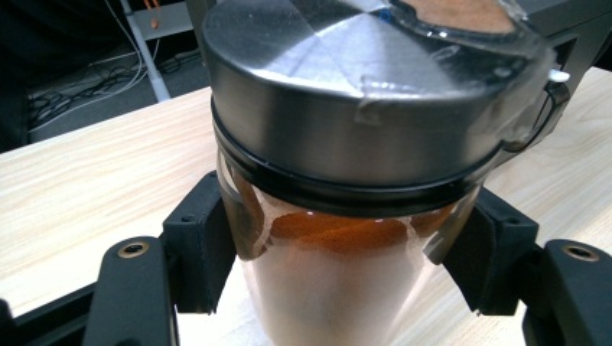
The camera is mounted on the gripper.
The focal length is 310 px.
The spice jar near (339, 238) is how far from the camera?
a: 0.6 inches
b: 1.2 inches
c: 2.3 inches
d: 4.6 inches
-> c
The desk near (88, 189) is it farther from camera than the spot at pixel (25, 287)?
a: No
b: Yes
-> b
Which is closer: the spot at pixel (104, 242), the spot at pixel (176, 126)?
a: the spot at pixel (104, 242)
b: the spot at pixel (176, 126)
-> a
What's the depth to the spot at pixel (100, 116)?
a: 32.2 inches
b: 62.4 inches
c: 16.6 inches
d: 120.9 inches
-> b
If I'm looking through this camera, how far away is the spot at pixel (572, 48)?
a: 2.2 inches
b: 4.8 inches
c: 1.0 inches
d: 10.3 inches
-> d
